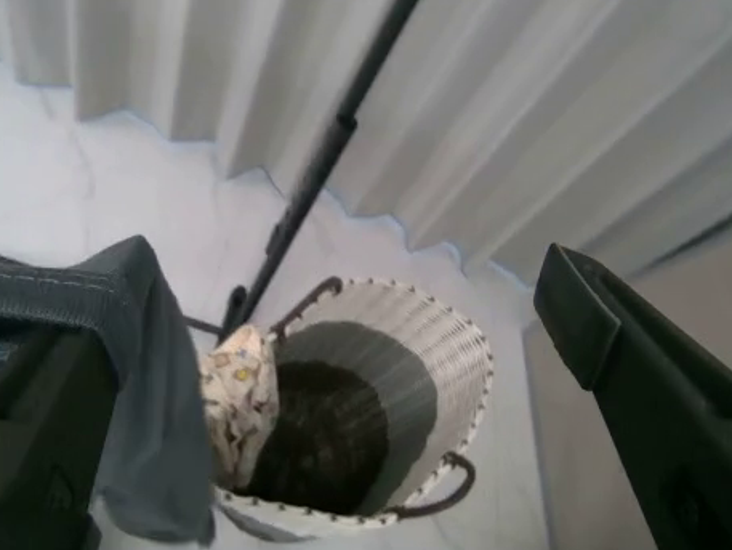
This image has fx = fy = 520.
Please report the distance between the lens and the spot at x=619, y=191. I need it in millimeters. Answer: 1480 mm
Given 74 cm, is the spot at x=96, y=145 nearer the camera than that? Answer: No
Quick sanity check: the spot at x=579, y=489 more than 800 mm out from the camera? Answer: Yes
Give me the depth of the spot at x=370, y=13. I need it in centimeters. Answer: 108.1 cm
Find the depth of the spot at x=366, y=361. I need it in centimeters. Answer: 107.3 cm
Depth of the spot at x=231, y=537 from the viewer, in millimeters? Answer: 970 mm
